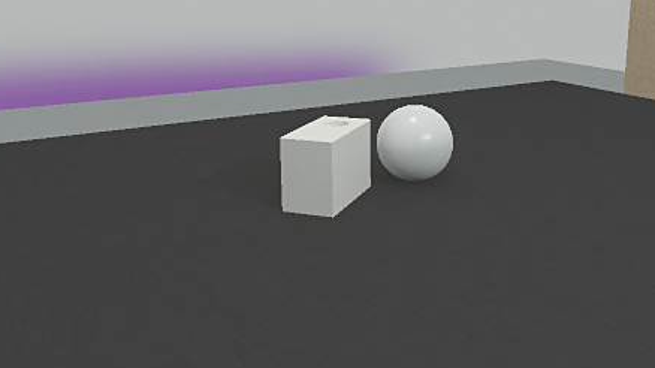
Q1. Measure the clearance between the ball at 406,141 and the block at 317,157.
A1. ~8 mm

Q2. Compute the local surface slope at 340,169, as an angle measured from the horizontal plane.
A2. ~90°

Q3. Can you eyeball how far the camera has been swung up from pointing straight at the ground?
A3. ~73°

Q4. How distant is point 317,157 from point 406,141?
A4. ~74 mm

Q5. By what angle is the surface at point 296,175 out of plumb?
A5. ~0°

